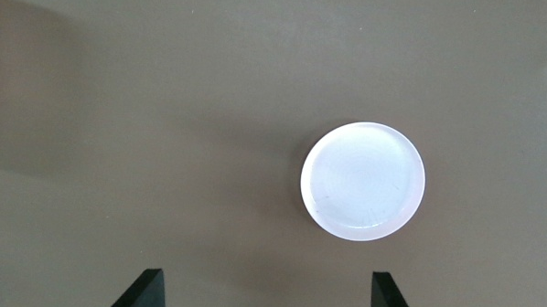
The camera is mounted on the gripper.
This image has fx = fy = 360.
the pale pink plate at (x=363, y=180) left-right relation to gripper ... Right
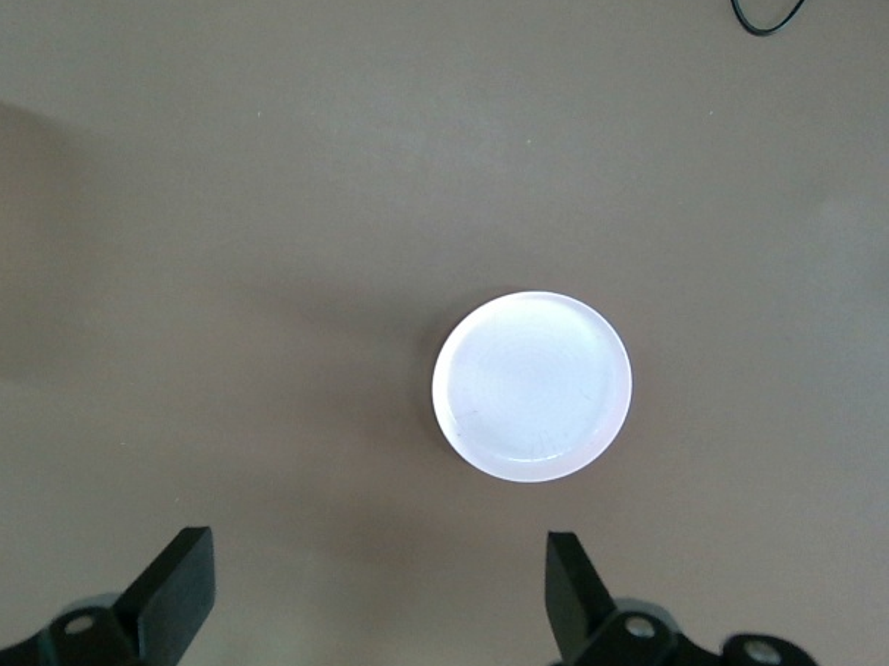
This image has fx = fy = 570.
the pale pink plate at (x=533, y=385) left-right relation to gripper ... Right
